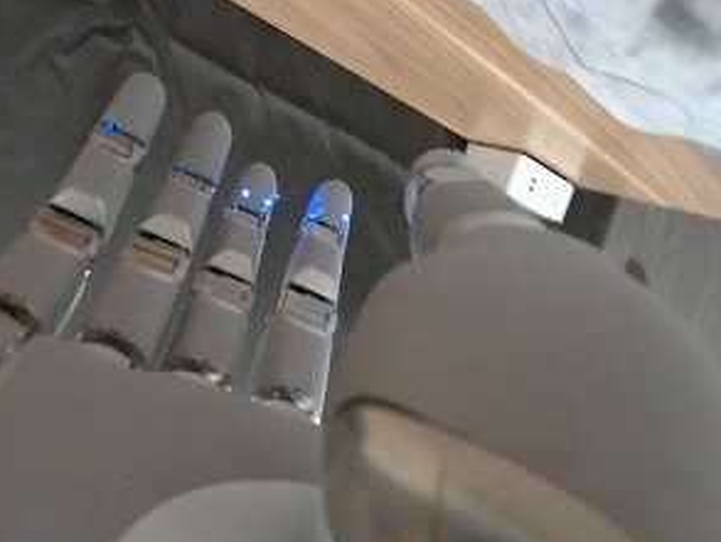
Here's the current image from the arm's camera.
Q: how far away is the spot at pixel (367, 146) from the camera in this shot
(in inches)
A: 21.9
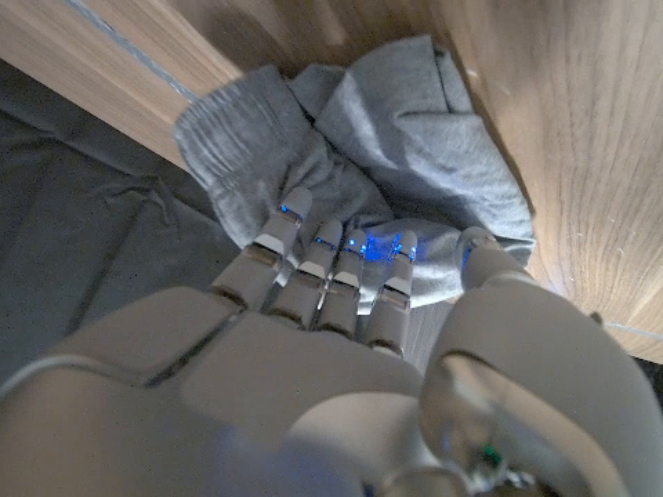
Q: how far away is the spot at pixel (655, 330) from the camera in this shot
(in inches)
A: 14.1
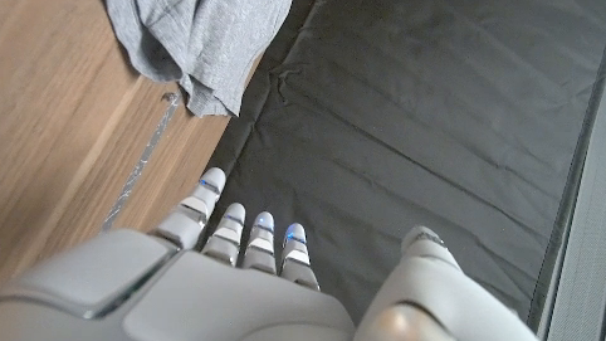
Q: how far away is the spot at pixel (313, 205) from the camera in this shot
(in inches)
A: 22.7
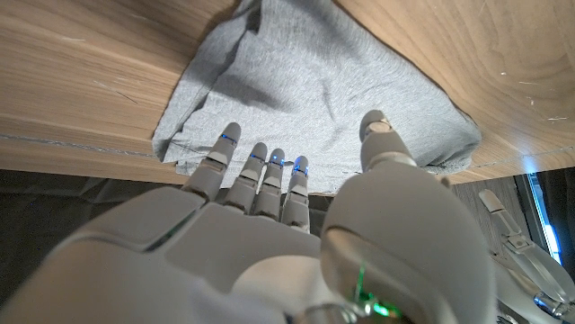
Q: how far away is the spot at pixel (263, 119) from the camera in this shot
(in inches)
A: 9.3
